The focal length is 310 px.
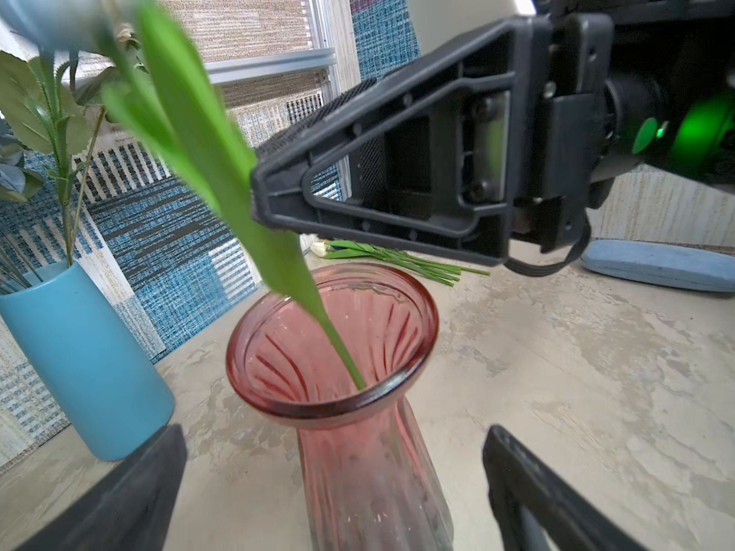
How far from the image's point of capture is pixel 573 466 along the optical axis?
292 mm

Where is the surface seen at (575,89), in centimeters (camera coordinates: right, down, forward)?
(6.2, -5.3, 10.1)

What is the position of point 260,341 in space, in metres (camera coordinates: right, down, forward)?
(-0.055, 0.032, 0.153)

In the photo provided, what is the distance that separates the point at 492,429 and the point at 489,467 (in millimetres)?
11

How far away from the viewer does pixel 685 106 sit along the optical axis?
0.509ft

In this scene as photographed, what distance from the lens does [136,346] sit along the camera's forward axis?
349mm

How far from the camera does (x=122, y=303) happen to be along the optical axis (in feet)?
1.524

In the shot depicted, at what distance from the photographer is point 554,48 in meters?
0.100

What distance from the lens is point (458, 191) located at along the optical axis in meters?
0.108

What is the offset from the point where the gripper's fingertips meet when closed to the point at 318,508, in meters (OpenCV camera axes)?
(-0.016, 0.073, 0.078)

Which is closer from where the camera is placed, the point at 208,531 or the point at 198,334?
the point at 208,531

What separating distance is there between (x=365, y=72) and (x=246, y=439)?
0.707m

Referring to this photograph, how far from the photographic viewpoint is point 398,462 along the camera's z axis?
0.163 metres

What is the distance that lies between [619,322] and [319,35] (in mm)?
749

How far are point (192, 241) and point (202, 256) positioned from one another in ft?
0.113

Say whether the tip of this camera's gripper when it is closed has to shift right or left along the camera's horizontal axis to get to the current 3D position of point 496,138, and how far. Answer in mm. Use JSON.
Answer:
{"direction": "right", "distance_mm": 52}

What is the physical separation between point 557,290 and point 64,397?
0.632 metres

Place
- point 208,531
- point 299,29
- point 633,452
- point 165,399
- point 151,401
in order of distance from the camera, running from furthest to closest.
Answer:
point 299,29, point 165,399, point 151,401, point 633,452, point 208,531

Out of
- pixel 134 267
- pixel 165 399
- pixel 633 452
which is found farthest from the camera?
pixel 134 267

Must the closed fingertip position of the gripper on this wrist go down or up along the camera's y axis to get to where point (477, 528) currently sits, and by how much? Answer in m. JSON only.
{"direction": "down", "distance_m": 0.137}

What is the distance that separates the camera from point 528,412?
33.7 centimetres

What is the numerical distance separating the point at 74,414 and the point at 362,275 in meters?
0.366

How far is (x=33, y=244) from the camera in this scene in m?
0.368

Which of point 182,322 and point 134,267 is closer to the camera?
point 134,267

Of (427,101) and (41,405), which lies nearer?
(427,101)

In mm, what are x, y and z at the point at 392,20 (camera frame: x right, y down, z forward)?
(46, -472, 608)

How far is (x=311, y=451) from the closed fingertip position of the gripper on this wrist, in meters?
0.070
